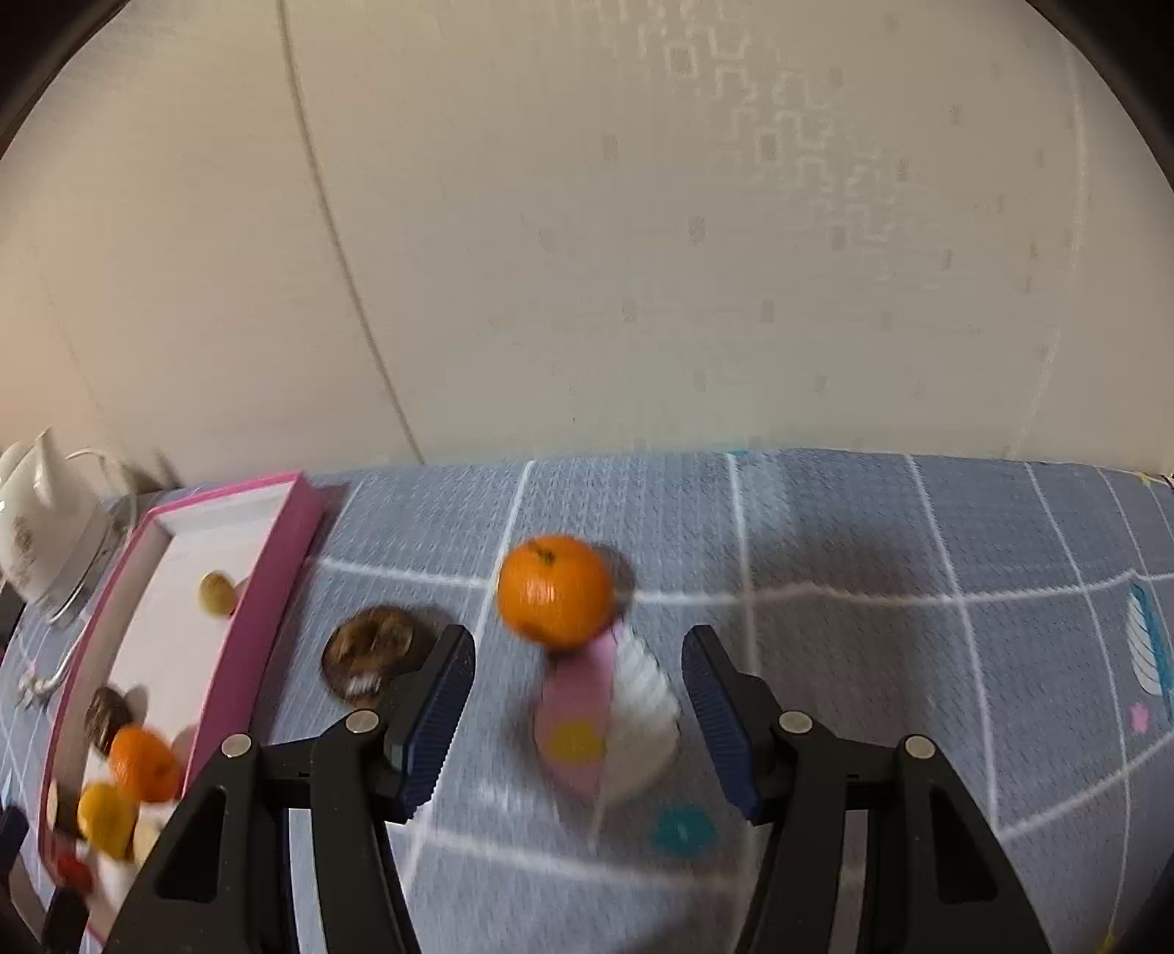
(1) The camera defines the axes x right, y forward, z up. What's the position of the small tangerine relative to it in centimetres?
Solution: (-0.7, 14.4, -2.9)
